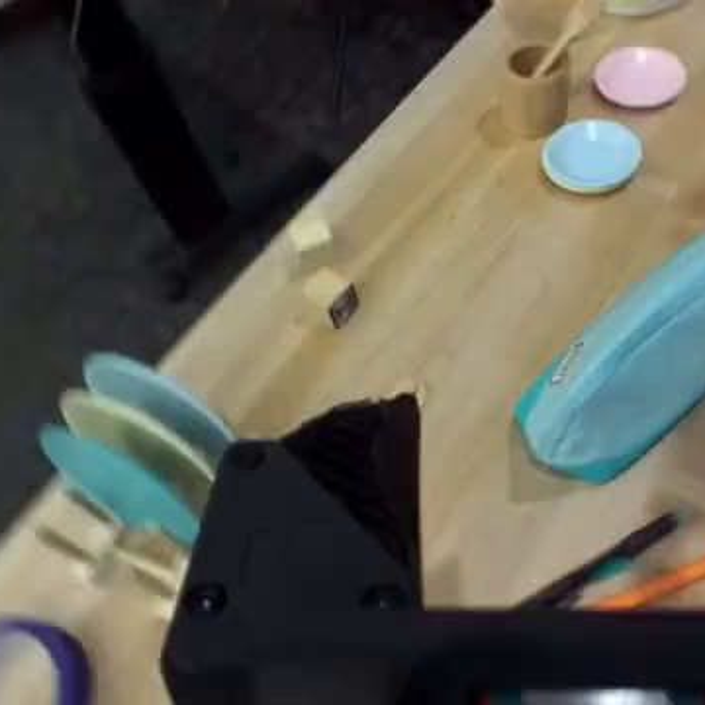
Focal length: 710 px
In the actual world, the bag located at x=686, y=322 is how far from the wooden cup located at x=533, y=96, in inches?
10.7

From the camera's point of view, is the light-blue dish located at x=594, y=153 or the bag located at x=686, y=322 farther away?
light-blue dish

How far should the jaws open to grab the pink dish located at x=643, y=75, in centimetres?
8.0

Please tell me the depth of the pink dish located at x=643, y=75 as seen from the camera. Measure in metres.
0.645

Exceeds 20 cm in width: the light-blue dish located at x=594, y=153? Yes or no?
no

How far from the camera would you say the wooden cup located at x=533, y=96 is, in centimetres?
59.3

